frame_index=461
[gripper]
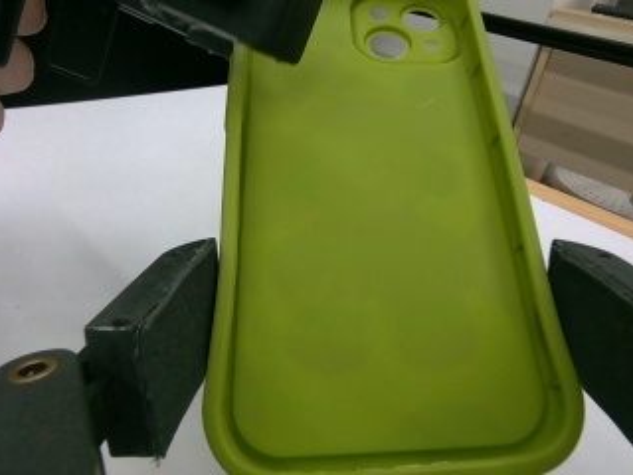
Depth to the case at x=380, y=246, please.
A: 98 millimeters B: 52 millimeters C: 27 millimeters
A
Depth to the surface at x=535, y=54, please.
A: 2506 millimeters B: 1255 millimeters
B
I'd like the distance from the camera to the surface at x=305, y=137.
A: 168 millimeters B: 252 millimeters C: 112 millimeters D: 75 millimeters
C
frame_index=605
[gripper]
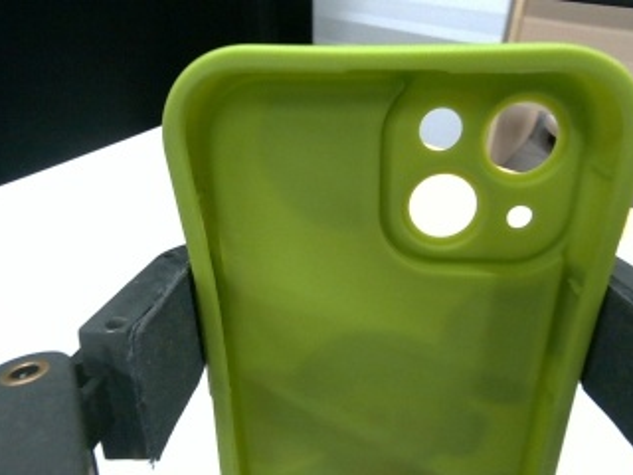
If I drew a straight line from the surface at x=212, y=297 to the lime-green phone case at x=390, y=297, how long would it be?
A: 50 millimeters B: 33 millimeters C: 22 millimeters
B
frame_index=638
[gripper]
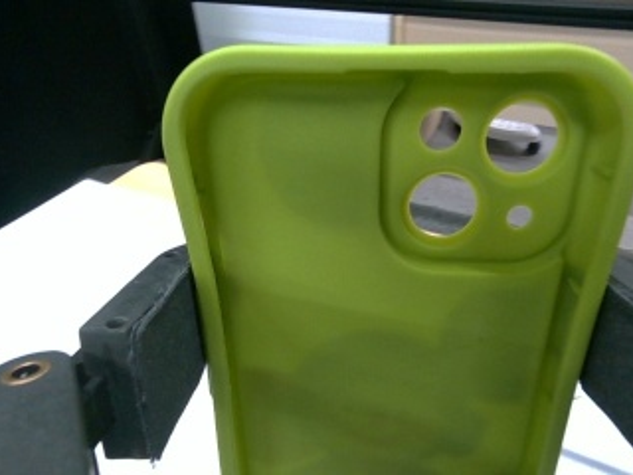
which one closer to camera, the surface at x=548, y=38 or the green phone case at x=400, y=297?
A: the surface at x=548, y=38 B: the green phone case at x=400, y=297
B
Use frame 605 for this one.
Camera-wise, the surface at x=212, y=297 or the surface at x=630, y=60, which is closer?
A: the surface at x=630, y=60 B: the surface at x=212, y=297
B
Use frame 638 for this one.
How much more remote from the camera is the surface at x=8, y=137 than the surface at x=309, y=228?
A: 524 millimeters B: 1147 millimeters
B
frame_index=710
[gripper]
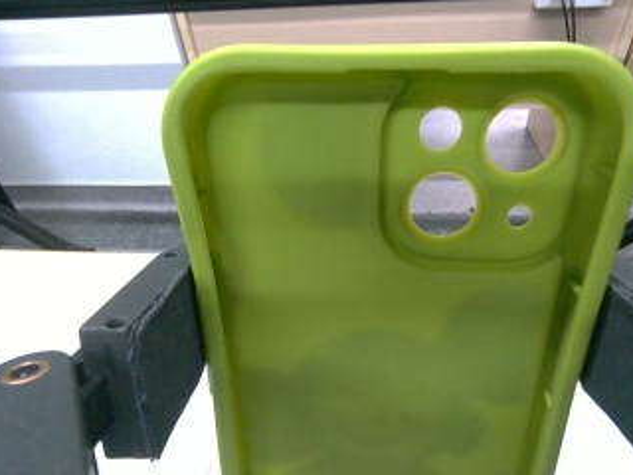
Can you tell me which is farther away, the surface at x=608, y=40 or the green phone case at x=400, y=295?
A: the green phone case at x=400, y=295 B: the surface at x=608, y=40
B
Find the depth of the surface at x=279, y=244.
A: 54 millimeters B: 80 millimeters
B
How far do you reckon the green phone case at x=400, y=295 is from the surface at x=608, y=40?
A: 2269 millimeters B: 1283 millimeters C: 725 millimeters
B
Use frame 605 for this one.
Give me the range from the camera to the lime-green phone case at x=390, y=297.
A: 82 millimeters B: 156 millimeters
A
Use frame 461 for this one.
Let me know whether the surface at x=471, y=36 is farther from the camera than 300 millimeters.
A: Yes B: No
B
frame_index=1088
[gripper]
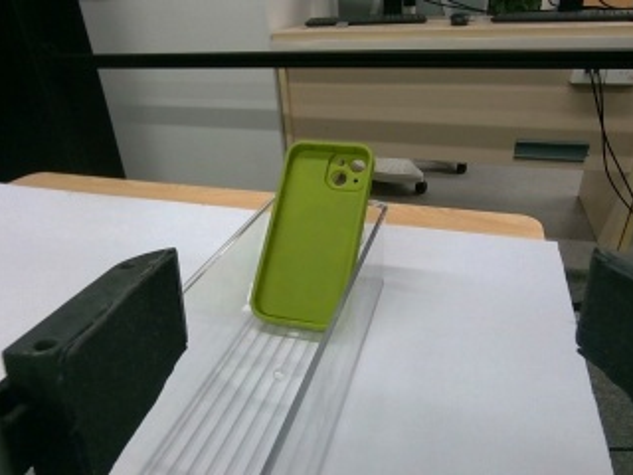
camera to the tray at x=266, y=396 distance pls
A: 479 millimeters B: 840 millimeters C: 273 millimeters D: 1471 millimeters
C
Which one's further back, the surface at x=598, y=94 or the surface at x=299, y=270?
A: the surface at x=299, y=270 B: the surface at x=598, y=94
B
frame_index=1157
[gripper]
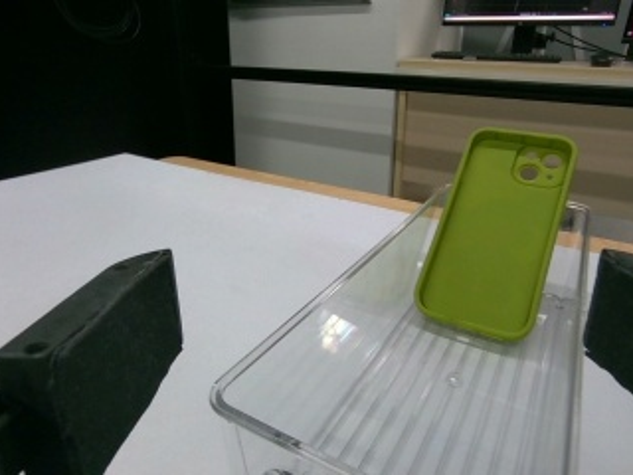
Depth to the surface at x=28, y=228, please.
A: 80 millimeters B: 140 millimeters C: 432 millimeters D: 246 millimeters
C
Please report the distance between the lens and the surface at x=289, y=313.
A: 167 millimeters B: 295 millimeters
B
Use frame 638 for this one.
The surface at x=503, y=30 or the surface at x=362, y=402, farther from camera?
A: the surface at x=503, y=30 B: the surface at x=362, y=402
A
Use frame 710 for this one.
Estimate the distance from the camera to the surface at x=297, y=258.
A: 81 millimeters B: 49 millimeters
A
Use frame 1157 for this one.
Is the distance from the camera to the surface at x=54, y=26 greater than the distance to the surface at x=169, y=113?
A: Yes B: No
B
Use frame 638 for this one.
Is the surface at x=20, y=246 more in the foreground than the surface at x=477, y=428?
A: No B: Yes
A
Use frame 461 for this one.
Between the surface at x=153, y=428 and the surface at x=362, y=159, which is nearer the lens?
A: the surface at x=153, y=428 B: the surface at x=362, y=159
A
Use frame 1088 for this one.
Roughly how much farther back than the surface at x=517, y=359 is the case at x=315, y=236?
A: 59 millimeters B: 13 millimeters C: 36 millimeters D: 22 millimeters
A
